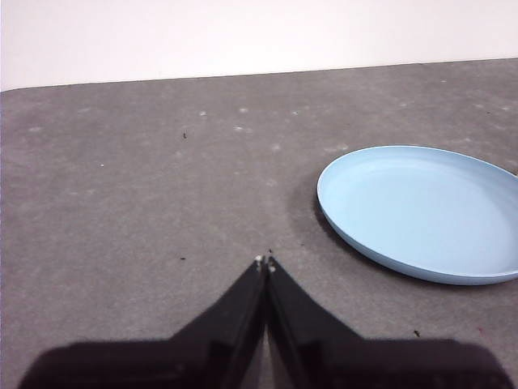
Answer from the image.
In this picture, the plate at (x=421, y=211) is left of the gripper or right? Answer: right
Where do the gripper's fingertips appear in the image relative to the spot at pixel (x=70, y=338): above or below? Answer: above
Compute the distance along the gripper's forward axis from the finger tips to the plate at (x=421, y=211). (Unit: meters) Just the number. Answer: 0.209
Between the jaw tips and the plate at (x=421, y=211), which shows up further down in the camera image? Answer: the jaw tips
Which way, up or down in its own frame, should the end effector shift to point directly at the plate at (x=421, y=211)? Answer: down
